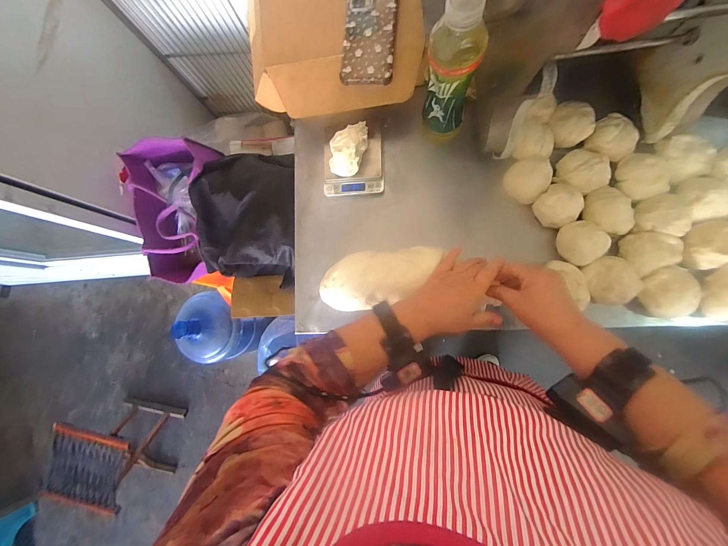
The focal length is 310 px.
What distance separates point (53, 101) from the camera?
0.657 meters

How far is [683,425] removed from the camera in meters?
0.270

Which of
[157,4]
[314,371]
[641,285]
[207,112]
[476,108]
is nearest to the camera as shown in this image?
[314,371]

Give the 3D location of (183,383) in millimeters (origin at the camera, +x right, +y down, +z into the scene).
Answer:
(-791, 483, 1373)

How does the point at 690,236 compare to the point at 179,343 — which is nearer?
the point at 690,236

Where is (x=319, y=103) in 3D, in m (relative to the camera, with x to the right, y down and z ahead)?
(-0.072, -0.272, 0.503)

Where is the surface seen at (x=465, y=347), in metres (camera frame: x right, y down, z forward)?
(0.414, 0.304, 1.281)

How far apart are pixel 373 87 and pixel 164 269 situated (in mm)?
670

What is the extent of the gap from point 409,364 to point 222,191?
532 millimetres

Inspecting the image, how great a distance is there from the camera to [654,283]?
44.0cm

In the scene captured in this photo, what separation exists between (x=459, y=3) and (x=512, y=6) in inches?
2.33

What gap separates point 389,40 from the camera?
0.465 meters

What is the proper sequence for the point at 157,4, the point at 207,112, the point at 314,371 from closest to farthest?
1. the point at 314,371
2. the point at 157,4
3. the point at 207,112

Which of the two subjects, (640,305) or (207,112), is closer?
(640,305)

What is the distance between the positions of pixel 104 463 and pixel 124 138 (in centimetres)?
107.3

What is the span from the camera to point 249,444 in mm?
260

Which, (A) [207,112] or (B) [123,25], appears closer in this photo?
(B) [123,25]

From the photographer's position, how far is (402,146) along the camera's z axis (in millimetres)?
553

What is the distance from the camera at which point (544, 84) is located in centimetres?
35.2

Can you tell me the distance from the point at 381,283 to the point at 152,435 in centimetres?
135.4

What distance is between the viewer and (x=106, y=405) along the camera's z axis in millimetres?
1419

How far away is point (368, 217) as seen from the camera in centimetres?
54.9

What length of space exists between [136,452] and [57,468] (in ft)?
0.719
